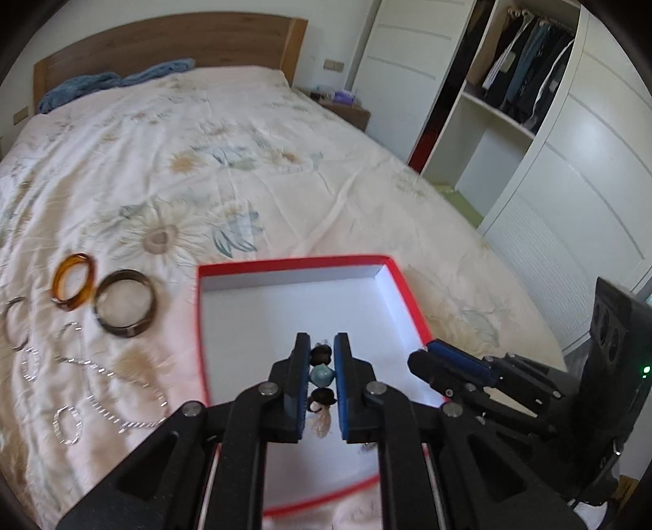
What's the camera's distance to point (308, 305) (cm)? around 25.0 centimeters
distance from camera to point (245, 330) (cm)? around 21.6 centimeters
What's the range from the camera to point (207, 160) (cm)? around 38.3 centimeters
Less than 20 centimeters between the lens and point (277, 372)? yes
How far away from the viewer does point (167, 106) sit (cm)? around 57.0 centimeters
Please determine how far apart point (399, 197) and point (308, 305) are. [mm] around 279 millimeters
